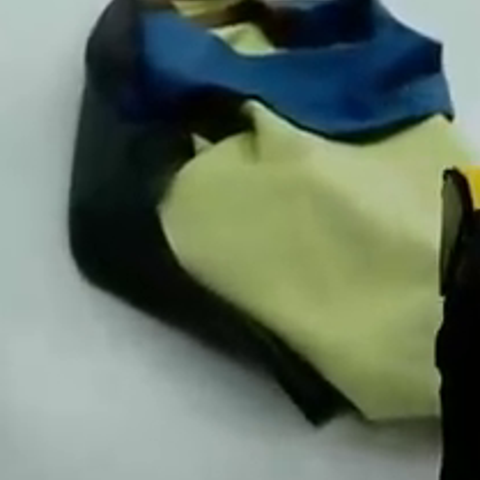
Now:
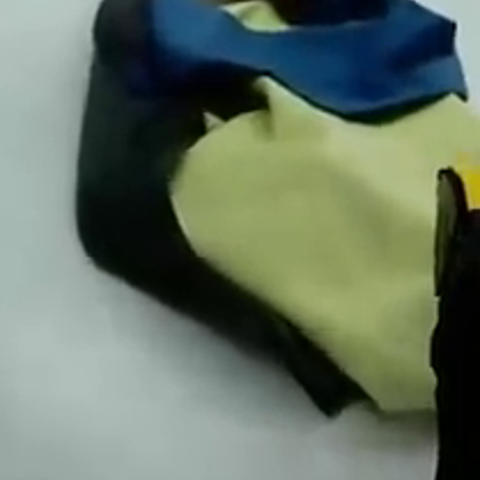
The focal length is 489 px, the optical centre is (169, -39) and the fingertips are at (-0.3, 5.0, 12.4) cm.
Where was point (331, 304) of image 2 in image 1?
[317, 318]
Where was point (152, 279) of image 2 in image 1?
[143, 294]
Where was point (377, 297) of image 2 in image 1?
[362, 311]
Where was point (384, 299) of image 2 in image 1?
[369, 313]
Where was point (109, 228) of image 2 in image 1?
[101, 244]
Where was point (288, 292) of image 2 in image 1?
[274, 306]
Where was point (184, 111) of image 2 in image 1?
[174, 133]
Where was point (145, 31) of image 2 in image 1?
[136, 54]
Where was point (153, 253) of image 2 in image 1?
[143, 269]
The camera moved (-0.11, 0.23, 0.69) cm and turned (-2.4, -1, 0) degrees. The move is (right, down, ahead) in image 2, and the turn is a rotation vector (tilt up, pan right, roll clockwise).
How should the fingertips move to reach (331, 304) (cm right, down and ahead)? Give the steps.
Match in image 1: (317, 318)
Lens distortion: too large to triangulate
Depth ≈ 14.3 cm
Right of the camera ≈ 6.1 cm
Down from the camera ≈ 12.9 cm
From the fingertips = (right, down, depth) - fingertips = (6.1, 12.9, 14.3) - (-0.3, 5.0, 12.4) = (6.4, 7.9, 1.9) cm
If I closed now, would that point be between the fingertips? no
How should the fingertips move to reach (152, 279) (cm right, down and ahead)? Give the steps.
Match in image 1: (143, 294)
Lens distortion: too large to triangulate
Depth ≈ 15.9 cm
Right of the camera ≈ -0.6 cm
Down from the camera ≈ 12.2 cm
From the fingertips = (right, down, depth) - fingertips = (-0.6, 12.2, 15.9) - (-0.3, 5.0, 12.4) = (-0.3, 7.2, 3.5) cm
If I closed now, would that point be between the fingertips? no
